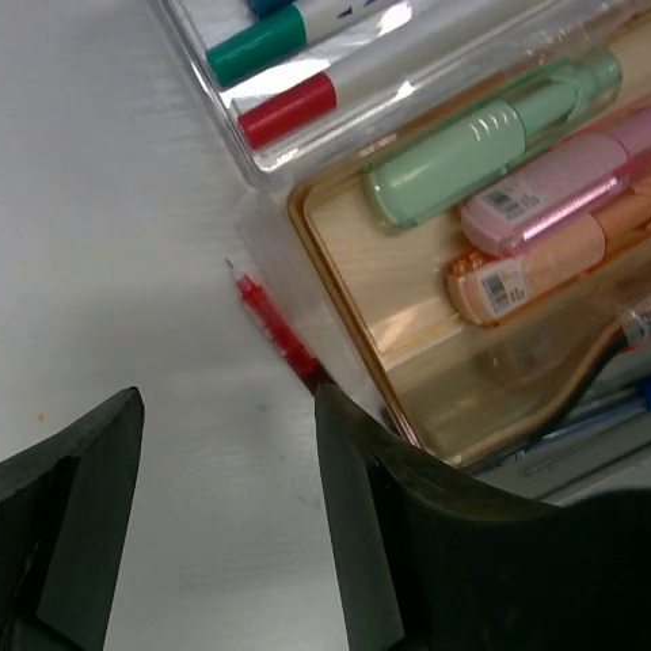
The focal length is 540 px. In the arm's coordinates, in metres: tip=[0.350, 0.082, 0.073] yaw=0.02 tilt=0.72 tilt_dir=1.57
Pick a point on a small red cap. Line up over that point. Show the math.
Small red cap: pixel (308, 101)
Where the gripper would land: (230, 361)
Offset right in the image ≈ 0.027 m
Offset up in the image ≈ 0.086 m
Image right, in the arm's axes = (cos(yaw), sin(yaw)) = (cos(0.02), sin(0.02)) = (1.000, 0.020)
Image up, in the arm's axes = (-sin(yaw), cos(yaw)) = (-0.020, 1.000)
Move = offset right × image right + offset up × image up = 0.027 × (1.000, 0.020) + 0.086 × (-0.020, 1.000) = (0.025, 0.087) m
Goal = tip + move = (0.350, 0.082) + (0.025, 0.087) = (0.375, 0.169) m
Distance to move = √(0.025² + 0.087²) = 0.091 m
Lined up before moving (within 0.02 m)? 0.091 ≥ 0.02, so no
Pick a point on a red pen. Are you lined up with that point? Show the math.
Red pen: pixel (303, 362)
Where the gripper would land: (230, 361)
Offset right in the image ≈ 0.027 m
Offset up in the image ≈ -0.002 m
Image right, in the arm's axes = (cos(yaw), sin(yaw)) = (cos(0.02), sin(0.02)) = (1.000, 0.020)
Image up, in the arm's axes = (-sin(yaw), cos(yaw)) = (-0.020, 1.000)
Move = offset right × image right + offset up × image up = 0.027 × (1.000, 0.020) + (-0.002) × (-0.020, 1.000) = (0.027, -0.001) m
Goal = tip + move = (0.350, 0.082) + (0.027, -0.001) = (0.377, 0.081) m
Distance to move = √(0.027² + (-0.001)²) = 0.027 m
Lined up (within 0.02 m)? 0.027 ≥ 0.02, so no
